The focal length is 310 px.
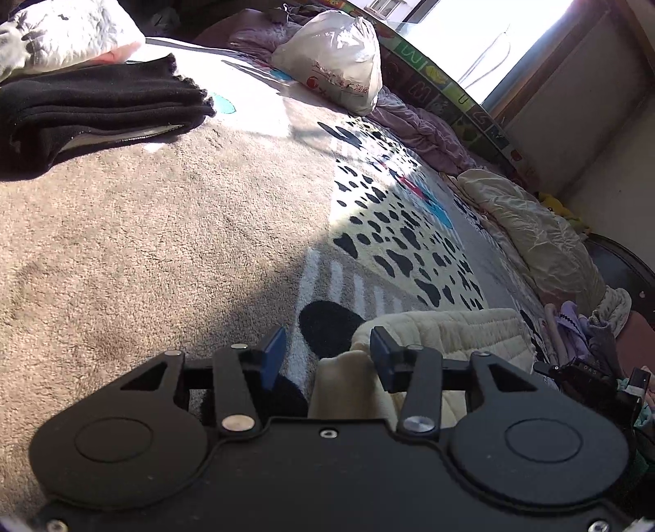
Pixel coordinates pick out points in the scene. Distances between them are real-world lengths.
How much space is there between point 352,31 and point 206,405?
1139 millimetres

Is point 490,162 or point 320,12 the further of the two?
point 490,162

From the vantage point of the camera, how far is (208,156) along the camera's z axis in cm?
25.9

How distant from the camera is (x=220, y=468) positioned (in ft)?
0.149

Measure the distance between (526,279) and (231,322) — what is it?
40.00 inches

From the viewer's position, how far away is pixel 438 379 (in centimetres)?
7.7

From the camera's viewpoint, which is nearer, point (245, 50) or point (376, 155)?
point (376, 155)

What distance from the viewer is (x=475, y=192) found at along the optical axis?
3.505ft

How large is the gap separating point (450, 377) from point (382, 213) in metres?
0.352

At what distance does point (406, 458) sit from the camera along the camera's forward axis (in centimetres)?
4.9

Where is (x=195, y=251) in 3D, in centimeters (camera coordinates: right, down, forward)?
(-8.5, -0.8, 18.1)

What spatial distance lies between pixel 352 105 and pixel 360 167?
1.570 ft

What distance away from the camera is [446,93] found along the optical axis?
4.430 ft

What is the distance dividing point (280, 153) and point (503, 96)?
5.676 ft

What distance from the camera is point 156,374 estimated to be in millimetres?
79

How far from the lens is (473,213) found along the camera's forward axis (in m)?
1.024

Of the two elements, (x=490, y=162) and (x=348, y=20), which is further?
(x=490, y=162)

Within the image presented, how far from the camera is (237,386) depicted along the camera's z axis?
7.5 centimetres

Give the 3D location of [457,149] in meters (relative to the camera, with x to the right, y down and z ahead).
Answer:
(0.583, -0.515, 1.227)

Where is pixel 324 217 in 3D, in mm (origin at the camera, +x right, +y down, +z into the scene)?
(-5, -47, 311)

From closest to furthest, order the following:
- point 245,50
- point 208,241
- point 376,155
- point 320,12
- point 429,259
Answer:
point 208,241 → point 429,259 → point 376,155 → point 245,50 → point 320,12

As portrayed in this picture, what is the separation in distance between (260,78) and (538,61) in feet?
5.573

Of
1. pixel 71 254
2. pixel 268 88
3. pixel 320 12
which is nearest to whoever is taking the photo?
pixel 71 254
